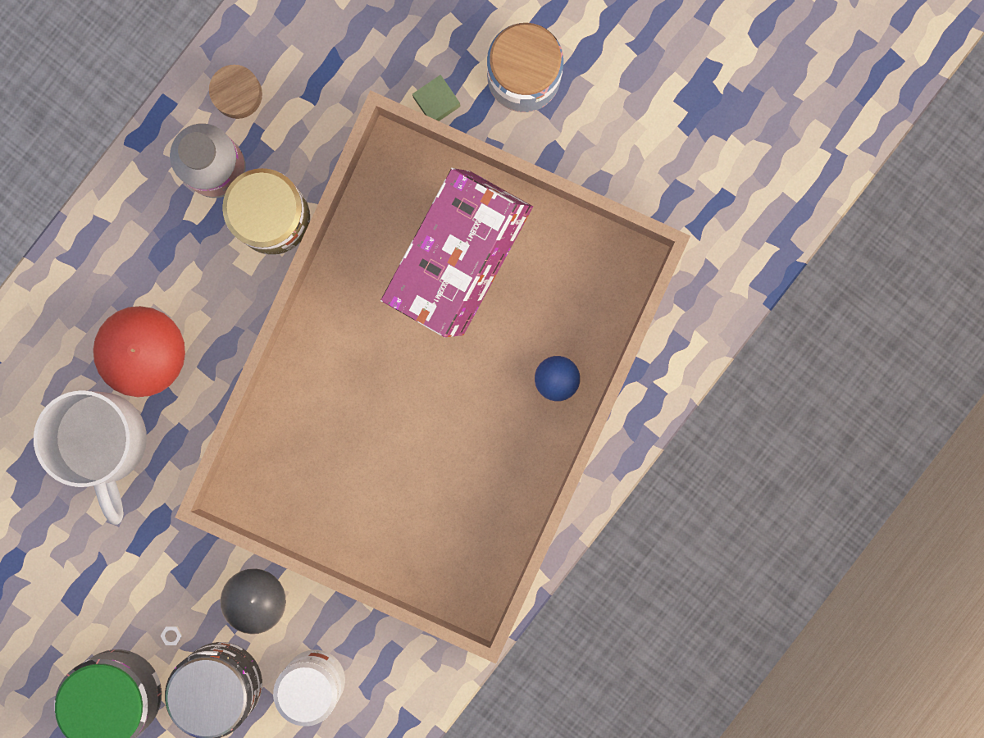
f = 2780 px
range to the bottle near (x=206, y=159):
2.29m
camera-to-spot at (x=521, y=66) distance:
2.32m
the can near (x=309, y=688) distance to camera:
2.30m
